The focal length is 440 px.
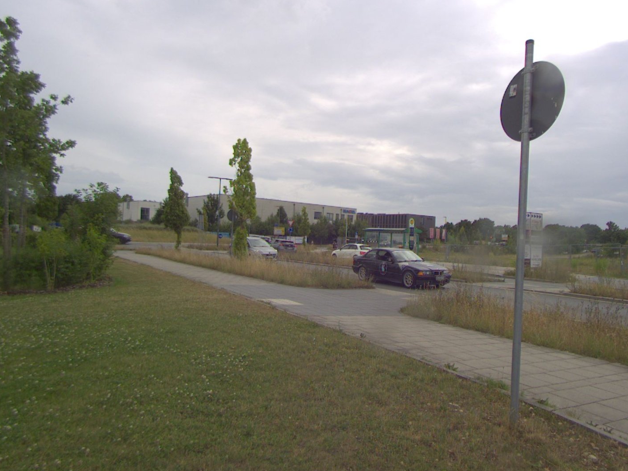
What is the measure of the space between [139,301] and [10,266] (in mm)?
3647

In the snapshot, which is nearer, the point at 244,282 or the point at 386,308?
the point at 386,308

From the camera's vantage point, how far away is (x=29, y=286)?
1033 cm

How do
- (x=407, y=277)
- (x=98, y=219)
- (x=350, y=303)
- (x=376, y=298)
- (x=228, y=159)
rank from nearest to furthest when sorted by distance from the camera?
(x=350, y=303)
(x=376, y=298)
(x=98, y=219)
(x=407, y=277)
(x=228, y=159)

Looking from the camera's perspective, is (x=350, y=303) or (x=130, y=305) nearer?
(x=130, y=305)

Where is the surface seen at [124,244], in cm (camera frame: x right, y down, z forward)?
(-1667, 76, 3919)

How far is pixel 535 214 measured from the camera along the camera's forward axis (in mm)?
24160

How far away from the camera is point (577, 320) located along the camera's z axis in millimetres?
8376

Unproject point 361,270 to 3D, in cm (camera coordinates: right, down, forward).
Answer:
(166, 117, 1494)

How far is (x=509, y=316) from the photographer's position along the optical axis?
798cm

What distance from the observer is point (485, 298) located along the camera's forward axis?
9.82 metres

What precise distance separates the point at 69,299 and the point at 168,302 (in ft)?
5.83

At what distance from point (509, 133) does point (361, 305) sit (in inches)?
271

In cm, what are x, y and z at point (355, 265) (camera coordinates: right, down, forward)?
(173, 118, 1808)

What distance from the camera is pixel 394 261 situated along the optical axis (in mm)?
16087

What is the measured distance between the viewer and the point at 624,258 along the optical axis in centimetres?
2600

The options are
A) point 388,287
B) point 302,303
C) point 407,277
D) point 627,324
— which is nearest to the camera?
point 627,324

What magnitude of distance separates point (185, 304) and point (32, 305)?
2385 mm

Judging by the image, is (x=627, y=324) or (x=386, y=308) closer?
(x=627, y=324)

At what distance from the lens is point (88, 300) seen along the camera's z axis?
26.7ft

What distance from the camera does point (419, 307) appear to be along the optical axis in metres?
9.25

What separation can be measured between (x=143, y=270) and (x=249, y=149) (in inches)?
353

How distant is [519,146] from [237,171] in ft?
62.0
